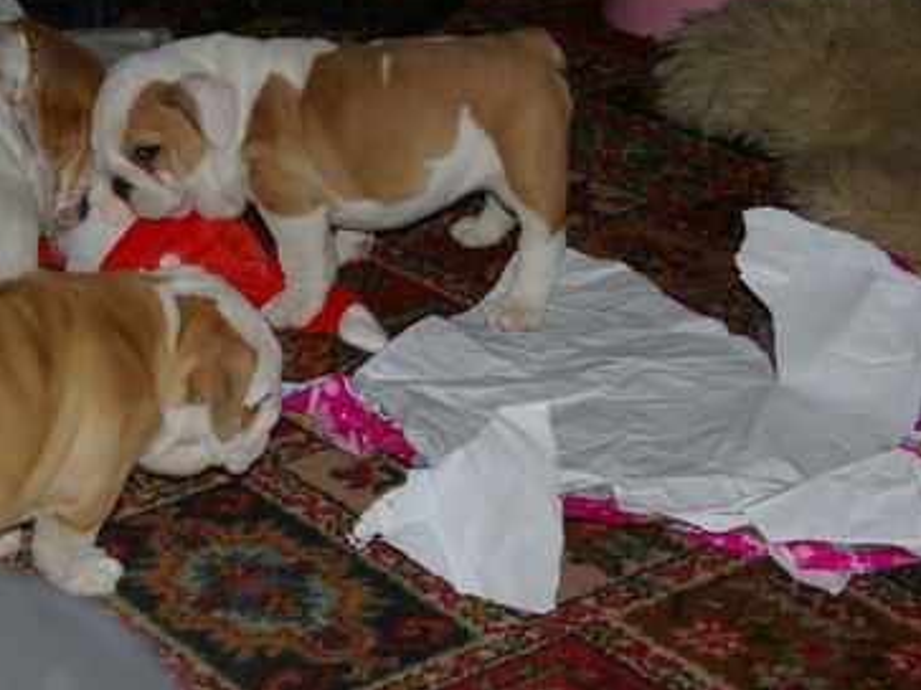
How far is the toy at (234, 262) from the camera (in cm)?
179.0
